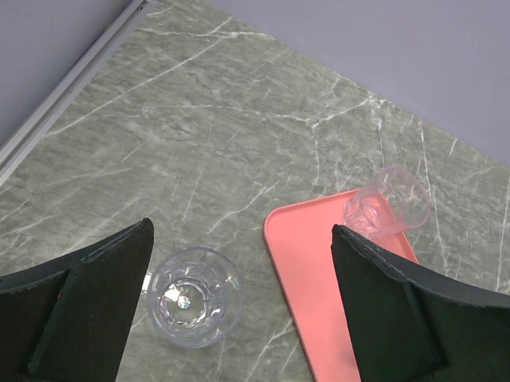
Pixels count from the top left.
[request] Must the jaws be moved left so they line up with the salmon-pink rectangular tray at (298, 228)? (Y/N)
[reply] N
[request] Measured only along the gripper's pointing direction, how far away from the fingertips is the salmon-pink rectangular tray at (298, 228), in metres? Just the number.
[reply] 0.154
